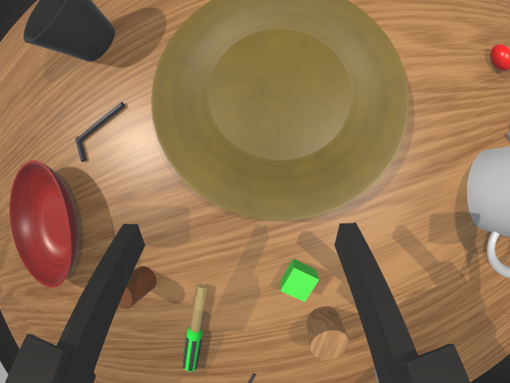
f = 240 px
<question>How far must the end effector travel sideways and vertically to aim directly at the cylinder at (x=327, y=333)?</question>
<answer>Just 2.6 inches to the right and 4.5 inches down.</answer>
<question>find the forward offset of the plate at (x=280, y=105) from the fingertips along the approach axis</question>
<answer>Approx. 5.2 inches.</answer>
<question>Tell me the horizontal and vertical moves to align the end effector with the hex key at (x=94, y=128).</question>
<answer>Adjust 6.7 inches to the left and 0.7 inches up.</answer>
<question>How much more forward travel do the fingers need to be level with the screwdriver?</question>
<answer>The screwdriver is 1.3 inches ahead.</answer>
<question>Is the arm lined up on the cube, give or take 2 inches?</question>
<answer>No</answer>
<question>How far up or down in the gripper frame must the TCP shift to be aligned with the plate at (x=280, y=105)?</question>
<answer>Offset is 1.2 inches up.</answer>
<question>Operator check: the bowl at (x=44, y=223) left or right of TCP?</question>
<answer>I'm going with left.</answer>
